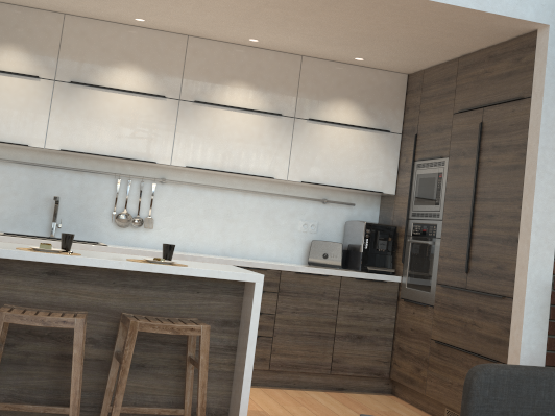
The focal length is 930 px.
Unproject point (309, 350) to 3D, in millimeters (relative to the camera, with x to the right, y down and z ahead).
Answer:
(229, 1000, 6612)

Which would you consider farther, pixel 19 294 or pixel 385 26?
pixel 385 26

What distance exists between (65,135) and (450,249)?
2.73 metres

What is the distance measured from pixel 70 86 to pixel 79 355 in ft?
9.15

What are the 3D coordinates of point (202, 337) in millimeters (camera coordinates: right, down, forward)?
(-342, 597, 4404)

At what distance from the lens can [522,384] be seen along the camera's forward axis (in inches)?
141

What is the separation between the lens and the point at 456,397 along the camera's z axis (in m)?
5.70

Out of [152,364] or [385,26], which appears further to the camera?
[385,26]

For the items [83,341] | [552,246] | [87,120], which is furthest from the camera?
[87,120]

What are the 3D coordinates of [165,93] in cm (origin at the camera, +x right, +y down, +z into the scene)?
(-80, -82, 662)

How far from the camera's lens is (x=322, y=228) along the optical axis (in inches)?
285

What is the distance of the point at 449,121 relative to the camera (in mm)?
6254

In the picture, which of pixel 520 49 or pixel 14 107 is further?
pixel 14 107

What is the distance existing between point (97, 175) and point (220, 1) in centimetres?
190

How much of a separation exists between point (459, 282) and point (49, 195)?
9.73ft

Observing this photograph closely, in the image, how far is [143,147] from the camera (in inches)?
259

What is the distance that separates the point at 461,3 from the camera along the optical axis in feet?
16.2

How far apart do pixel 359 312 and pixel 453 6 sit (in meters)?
2.57

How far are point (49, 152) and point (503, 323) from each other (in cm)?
344

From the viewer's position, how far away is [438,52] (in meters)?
6.17

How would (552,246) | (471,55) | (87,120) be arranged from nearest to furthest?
(552,246), (471,55), (87,120)

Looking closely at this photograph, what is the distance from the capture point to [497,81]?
18.4 feet

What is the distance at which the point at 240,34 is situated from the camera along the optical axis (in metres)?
6.42
